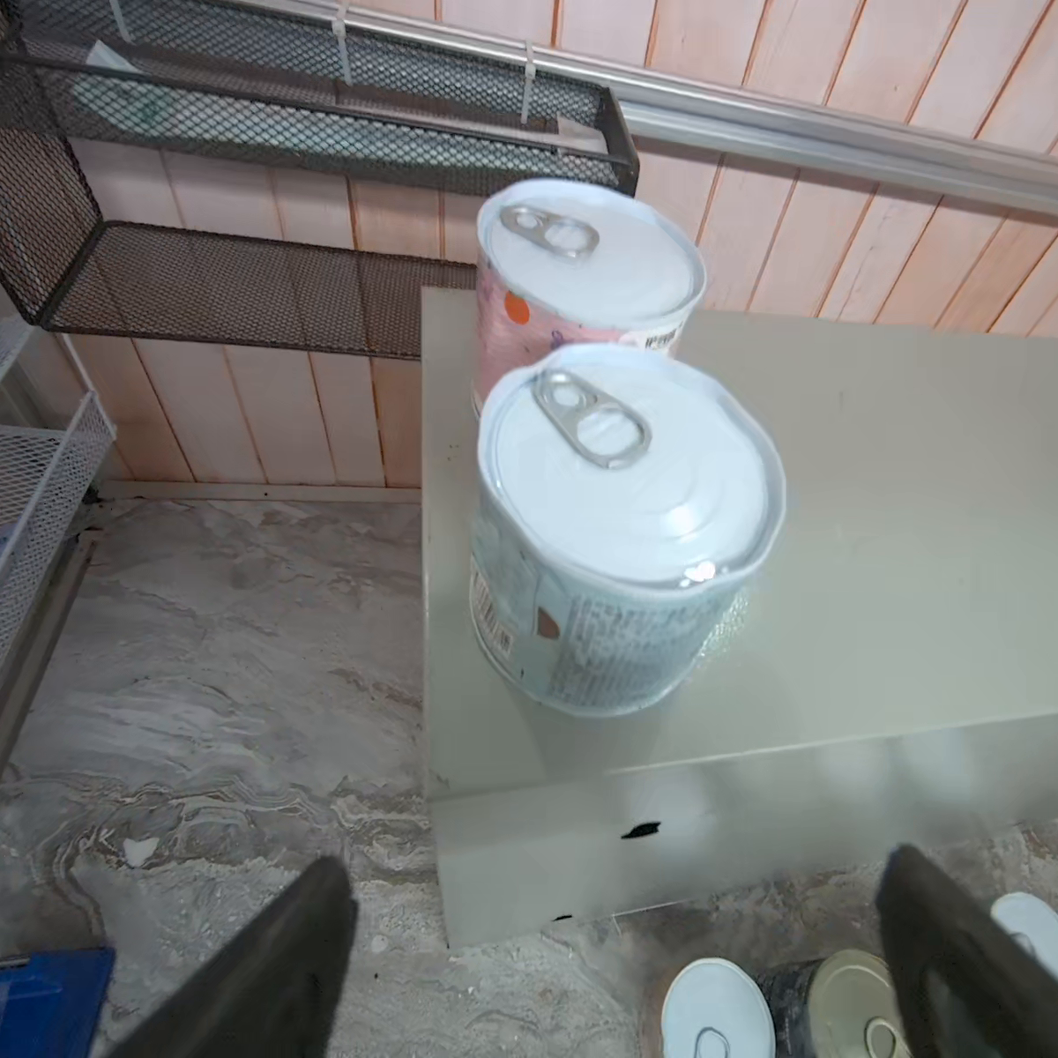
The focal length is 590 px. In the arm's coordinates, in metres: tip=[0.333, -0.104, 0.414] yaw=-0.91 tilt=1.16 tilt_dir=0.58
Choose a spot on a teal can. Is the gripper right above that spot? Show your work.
Teal can: pixel (623, 532)
Spot straight below the gripper: (492, 1025)
Offset right in the image ≈ 0.002 m
Offset up in the image ≈ 0.063 m
Image right, in the arm's axes = (cos(yaw), sin(yaw)) = (cos(-0.91), sin(-0.91)) = (0.614, -0.790)
Image up, in the arm's axes = (-sin(yaw), cos(yaw)) = (0.790, 0.614)
Move = offset right × image right + offset up × image up = 0.002 × (0.614, -0.790) + 0.063 × (0.790, 0.614) = (0.051, 0.037) m
New position = tip + move = (0.333, -0.104) + (0.051, 0.037) = (0.384, -0.067) m
Length of the move = √(0.051² + 0.037²) = 0.063 m
Lined up (within 0.02 m)? 0.063 ≥ 0.02, so no
